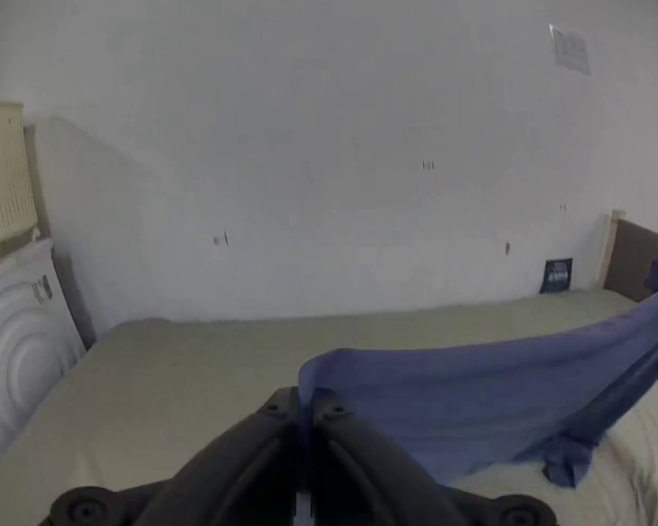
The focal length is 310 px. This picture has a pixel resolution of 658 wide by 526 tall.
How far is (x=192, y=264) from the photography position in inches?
35.94

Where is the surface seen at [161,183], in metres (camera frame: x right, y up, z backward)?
(-0.505, 0.246, -0.815)

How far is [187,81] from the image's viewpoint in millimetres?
718

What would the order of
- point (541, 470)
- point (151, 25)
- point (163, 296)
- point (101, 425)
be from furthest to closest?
point (163, 296), point (151, 25), point (101, 425), point (541, 470)

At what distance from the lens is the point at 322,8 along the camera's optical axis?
26.69 inches

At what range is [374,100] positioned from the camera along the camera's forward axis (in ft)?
2.60

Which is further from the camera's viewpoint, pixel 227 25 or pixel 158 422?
pixel 227 25

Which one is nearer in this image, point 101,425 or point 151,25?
point 101,425

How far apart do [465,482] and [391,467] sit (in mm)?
501

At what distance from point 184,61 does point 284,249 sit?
65.9 centimetres

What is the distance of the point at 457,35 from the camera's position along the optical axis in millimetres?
729

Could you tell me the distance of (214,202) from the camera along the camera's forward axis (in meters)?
0.85

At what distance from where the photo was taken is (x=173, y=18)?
635 millimetres

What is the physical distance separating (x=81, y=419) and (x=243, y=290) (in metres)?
0.62

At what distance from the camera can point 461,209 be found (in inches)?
36.39

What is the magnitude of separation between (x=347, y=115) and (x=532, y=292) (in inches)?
38.40

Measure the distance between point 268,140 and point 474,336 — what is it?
81.7cm

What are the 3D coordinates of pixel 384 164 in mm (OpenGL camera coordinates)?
(165, 289, -857)

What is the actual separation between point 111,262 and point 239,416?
73.3cm

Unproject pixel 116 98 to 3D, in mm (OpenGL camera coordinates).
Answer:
(-649, 519, -701)

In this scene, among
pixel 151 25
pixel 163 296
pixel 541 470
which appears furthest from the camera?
pixel 163 296

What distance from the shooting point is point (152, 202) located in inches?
32.76

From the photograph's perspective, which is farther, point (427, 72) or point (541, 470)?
point (427, 72)
